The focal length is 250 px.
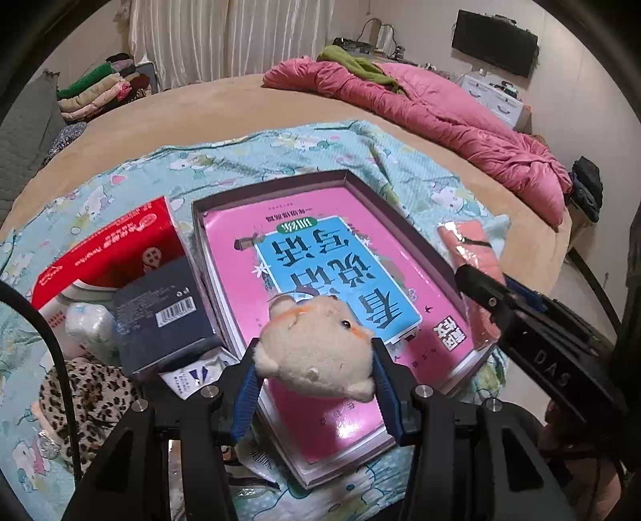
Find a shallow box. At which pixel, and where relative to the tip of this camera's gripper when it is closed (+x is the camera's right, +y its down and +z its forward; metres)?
[273,184], offset (-0.059, -0.160, 0.171)

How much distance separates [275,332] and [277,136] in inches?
20.01

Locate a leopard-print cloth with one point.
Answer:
(88, 397)

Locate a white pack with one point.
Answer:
[86,325]

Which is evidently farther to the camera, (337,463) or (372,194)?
(372,194)

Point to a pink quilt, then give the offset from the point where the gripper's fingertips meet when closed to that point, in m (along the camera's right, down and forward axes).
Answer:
(441, 112), offset (0.387, -0.562, 0.439)

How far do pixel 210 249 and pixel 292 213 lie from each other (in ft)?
0.366

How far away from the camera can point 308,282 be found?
24.0cm

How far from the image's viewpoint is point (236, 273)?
23.7 centimetres

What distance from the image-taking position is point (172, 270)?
0.160 metres

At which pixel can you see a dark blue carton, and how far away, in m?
(164, 317), 0.139 m

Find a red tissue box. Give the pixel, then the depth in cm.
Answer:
(112, 249), 14.4 cm

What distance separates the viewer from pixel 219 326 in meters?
0.170

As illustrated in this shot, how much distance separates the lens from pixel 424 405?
6.7cm

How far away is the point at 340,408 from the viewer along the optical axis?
0.561ft

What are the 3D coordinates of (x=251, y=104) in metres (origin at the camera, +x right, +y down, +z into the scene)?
(-0.221, -0.581, 0.642)

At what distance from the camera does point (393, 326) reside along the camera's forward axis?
0.222 metres

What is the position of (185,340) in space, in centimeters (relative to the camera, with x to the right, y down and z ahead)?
(-8.2, 3.7, 13.4)

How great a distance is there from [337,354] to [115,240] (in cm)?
19.2

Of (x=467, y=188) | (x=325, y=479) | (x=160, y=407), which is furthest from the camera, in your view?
(x=467, y=188)

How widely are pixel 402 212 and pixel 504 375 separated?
0.777 feet

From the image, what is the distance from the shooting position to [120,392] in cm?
11.8

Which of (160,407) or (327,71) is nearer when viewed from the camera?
(160,407)
